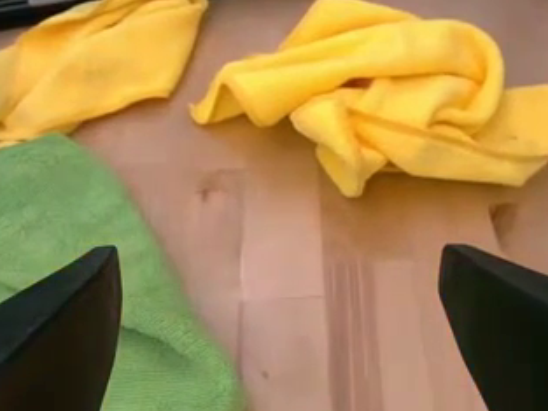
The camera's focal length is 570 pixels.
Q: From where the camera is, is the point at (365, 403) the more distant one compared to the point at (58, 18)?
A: no
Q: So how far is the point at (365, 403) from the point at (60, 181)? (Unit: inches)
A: roughly 9.1 inches
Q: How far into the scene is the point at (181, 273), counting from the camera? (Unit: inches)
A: roughly 13.1 inches
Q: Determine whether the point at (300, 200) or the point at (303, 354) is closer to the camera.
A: the point at (303, 354)
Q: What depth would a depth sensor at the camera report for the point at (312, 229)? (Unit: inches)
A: roughly 13.3 inches
